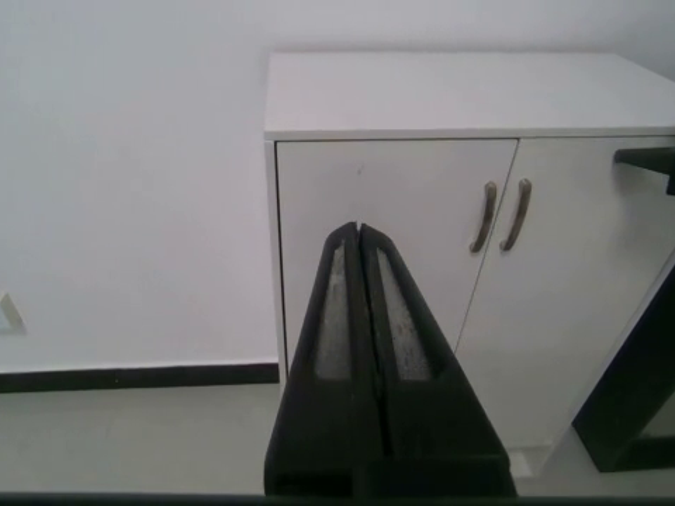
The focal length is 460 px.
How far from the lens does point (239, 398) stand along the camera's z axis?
3.543 ft

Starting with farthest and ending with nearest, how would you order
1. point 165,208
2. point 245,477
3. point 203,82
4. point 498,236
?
point 245,477 > point 165,208 > point 203,82 > point 498,236

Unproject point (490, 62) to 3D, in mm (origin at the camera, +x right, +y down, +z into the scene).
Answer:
(208, -260, 638)

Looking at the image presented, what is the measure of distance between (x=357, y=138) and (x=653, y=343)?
69.3 centimetres

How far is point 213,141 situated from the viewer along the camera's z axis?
0.731 m

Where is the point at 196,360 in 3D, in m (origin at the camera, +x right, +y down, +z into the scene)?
(-0.331, 0.251, 1.057)

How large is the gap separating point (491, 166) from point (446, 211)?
0.218 ft

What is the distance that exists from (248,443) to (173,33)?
32.26 inches

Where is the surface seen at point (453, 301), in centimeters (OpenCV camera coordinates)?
(15.3, 6.5, 61.6)

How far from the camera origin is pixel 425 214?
0.515m

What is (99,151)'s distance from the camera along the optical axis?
28.38 inches

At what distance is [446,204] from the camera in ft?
1.677

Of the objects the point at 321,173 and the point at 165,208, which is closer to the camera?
the point at 321,173

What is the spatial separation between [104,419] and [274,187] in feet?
2.835

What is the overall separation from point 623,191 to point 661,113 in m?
0.089

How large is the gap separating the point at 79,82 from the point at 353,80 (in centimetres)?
40.9

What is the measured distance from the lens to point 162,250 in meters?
0.854

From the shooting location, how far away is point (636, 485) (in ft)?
3.253

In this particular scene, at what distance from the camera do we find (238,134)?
2.391 feet

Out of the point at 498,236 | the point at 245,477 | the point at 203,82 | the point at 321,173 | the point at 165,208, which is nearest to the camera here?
the point at 321,173

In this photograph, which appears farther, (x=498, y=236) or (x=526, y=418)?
(x=526, y=418)

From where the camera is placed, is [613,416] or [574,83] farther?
[613,416]

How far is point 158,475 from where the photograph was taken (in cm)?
94.5
